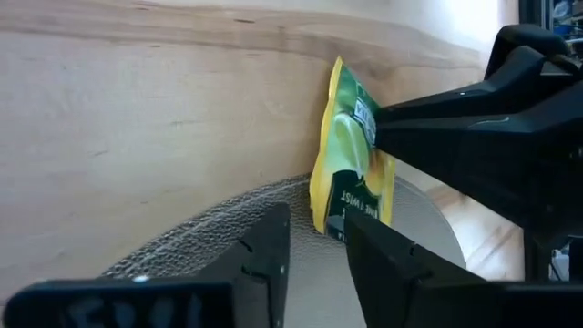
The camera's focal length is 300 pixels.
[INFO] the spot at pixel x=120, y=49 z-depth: 0.077 m.
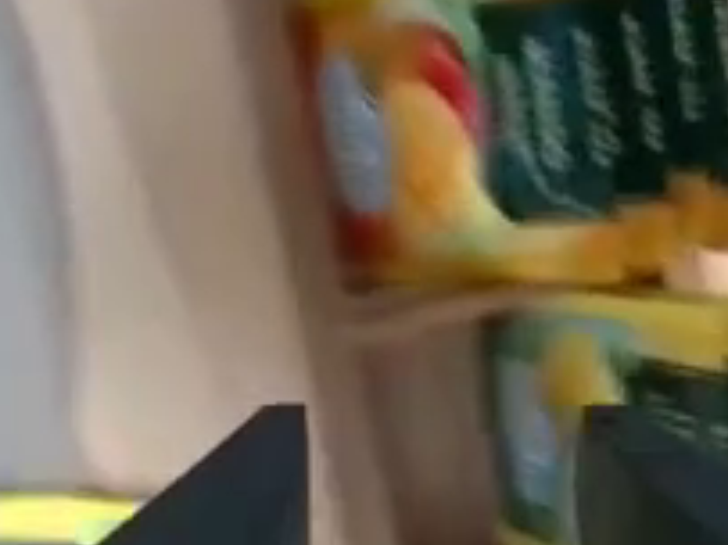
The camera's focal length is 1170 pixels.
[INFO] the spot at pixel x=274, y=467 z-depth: 0.090 m.
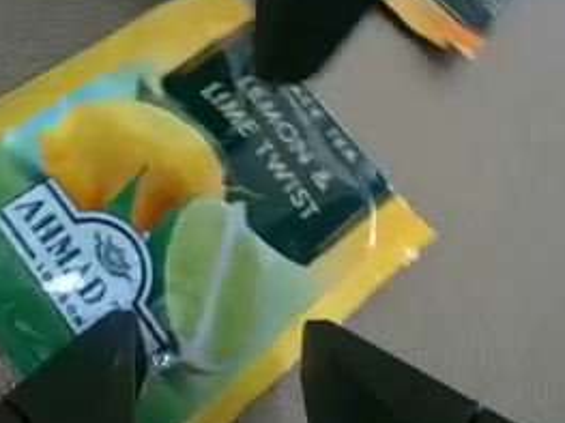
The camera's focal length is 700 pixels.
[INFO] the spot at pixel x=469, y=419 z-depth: 0.077 m.
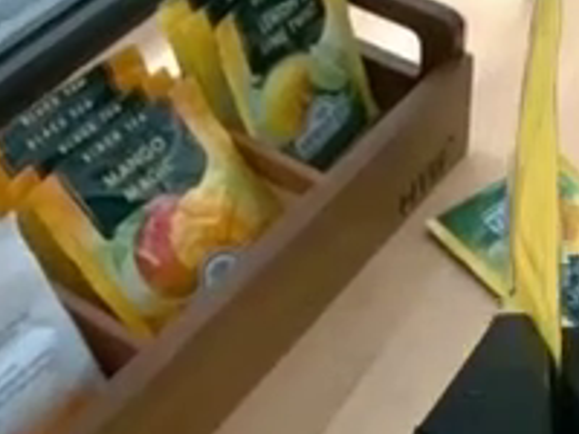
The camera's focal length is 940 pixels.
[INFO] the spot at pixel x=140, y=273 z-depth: 0.287 m.
